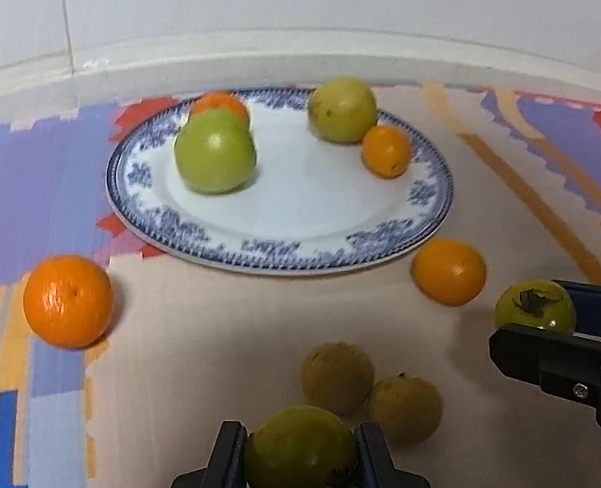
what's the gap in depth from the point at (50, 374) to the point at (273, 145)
about 14.9 centimetres
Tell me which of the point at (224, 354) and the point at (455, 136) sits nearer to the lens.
the point at (224, 354)
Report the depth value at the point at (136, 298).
about 20.6 centimetres
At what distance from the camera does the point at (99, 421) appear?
about 15.6 centimetres
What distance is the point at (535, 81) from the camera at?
about 43.6 centimetres
